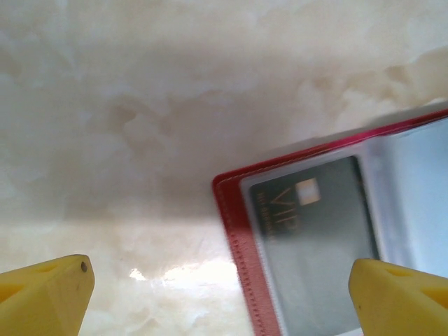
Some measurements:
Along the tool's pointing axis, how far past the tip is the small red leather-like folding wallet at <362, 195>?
4.8 centimeters more.
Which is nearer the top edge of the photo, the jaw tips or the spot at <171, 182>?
The spot at <171, 182> is closer to the top edge than the jaw tips.
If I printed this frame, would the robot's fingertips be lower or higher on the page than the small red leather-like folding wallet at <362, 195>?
The robot's fingertips are lower in the frame.
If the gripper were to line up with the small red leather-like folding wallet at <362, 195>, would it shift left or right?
Right, that's it.
